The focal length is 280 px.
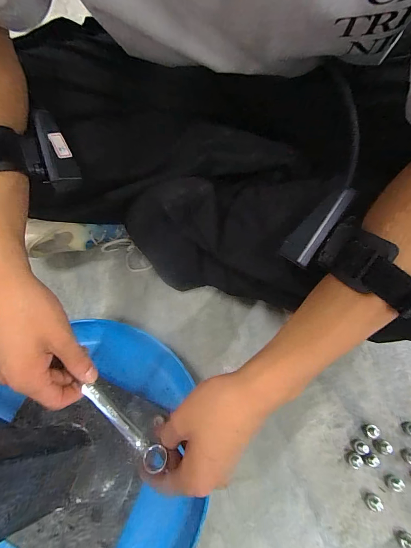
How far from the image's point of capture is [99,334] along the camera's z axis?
35.1 centimetres

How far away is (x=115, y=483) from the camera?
27.9cm

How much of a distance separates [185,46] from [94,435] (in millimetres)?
385

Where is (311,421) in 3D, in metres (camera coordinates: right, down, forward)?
(0.122, 0.169, 0.324)

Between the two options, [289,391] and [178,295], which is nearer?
[289,391]

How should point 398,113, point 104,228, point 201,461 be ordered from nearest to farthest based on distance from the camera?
point 201,461
point 398,113
point 104,228

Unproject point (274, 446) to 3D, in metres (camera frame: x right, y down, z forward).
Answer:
(0.077, 0.191, 0.313)

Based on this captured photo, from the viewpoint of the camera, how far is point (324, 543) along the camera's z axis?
28.1cm

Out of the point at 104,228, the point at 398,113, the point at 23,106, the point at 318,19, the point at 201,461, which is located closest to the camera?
the point at 318,19

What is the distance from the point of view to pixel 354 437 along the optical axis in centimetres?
31.5

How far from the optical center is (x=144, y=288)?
402 mm

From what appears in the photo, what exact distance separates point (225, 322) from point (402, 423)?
0.229 meters

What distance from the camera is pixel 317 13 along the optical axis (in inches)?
6.67

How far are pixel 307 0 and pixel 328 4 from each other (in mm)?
13

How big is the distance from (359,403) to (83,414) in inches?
12.31

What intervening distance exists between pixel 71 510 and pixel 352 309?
311mm

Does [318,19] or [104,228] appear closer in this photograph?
[318,19]

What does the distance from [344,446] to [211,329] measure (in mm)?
197

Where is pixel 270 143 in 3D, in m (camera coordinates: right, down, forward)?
(0.069, -0.139, 0.300)

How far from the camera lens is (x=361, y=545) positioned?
0.280 metres

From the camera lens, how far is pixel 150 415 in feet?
1.002

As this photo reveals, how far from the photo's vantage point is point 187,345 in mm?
364
